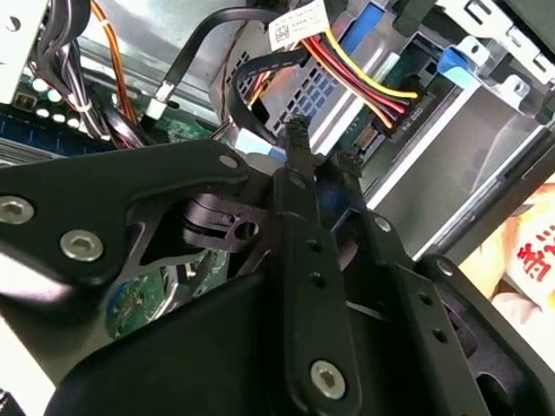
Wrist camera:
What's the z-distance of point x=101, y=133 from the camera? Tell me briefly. Depth: 23.6 cm.
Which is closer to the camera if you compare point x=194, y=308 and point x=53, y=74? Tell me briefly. Point x=194, y=308 is in front.
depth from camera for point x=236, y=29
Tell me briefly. Roughly 29.0 cm from the viewpoint.
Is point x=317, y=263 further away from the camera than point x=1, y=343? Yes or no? Yes
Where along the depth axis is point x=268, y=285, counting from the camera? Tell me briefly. Around 8.7 cm.
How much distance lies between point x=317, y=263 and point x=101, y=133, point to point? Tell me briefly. Estimated: 18.6 cm.
